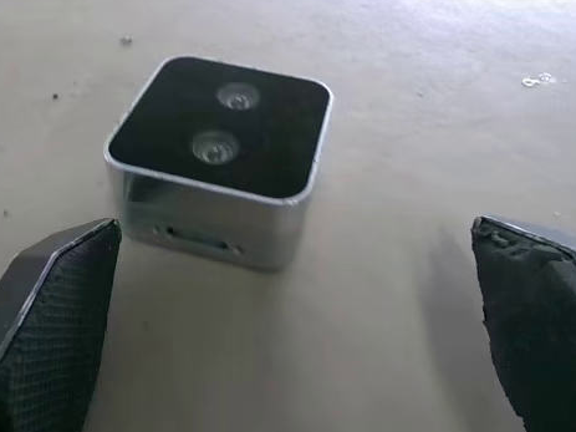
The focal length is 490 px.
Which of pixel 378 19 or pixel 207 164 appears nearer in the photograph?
pixel 207 164

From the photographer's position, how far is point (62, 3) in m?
0.17

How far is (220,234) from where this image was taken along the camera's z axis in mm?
102

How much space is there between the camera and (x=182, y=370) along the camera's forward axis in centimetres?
9.2

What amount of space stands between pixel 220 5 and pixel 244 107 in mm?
90

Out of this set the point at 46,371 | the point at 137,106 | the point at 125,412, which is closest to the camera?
the point at 46,371

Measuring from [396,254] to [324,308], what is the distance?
2.2 cm

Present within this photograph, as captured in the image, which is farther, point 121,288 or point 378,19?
point 378,19

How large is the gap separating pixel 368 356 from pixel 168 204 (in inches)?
1.96

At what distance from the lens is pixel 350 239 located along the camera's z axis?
0.12 meters

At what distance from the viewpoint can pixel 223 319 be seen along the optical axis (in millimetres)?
100

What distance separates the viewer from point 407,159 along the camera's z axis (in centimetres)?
13.5

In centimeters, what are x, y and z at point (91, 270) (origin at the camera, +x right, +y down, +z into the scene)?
(-3.3, 0.9, 8.2)

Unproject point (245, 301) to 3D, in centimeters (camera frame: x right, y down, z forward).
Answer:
(-0.9, 1.8, 10.4)

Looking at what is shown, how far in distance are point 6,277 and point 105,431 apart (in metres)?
0.03

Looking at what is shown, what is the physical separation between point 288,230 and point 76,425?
0.166ft

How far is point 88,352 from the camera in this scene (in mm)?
79

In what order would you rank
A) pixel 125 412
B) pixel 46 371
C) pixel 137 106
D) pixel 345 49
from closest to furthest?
pixel 46 371 → pixel 125 412 → pixel 137 106 → pixel 345 49

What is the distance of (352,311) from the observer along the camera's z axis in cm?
10.5

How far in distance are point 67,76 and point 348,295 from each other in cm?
10.6

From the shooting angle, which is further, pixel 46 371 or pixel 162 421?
pixel 162 421

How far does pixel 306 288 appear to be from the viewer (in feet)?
0.35

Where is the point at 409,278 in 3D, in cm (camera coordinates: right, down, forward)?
(2.7, 1.4, 11.1)
